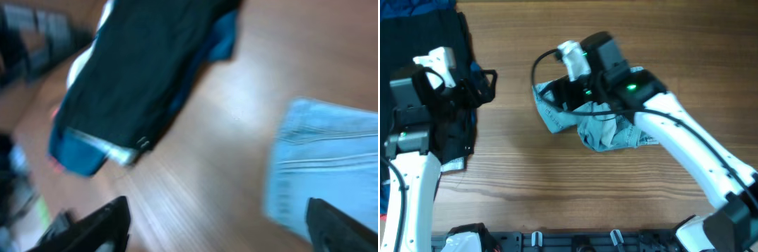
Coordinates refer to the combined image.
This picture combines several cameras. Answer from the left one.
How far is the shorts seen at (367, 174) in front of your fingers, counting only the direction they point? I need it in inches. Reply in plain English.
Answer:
Only counting the approach direction, the shorts seen at (367, 174) is forward of the fingertip plane by 5.6 inches.
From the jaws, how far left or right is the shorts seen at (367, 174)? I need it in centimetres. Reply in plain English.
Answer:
The horizontal offset in the image from the tool tip to the shorts seen at (367, 174) is 16.3 centimetres right.
